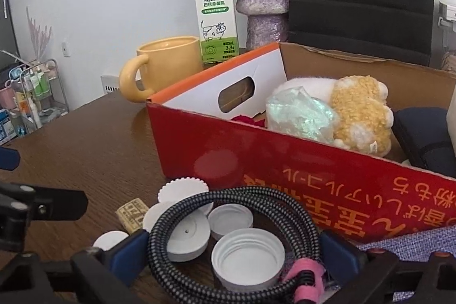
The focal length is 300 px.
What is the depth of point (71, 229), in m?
0.210
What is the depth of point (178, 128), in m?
0.210
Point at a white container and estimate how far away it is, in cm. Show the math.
Pixel: (249, 256)
Opposite edges: (211, 259), (284, 259)
Apparent size = 284 - 211 = 73 px
Real size ≈ 3.6 cm
Distance from the camera = focal length × real size / apparent size = 300 × 3.6 / 73 = 14.8 cm
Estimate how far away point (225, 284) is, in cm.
13.8
